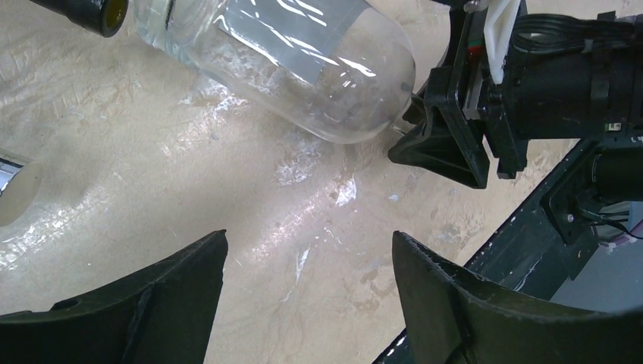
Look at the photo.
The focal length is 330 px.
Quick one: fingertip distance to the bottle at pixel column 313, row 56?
10.4 cm
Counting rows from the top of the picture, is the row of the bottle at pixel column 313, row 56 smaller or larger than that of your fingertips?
smaller
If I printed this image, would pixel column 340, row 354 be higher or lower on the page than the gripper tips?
lower
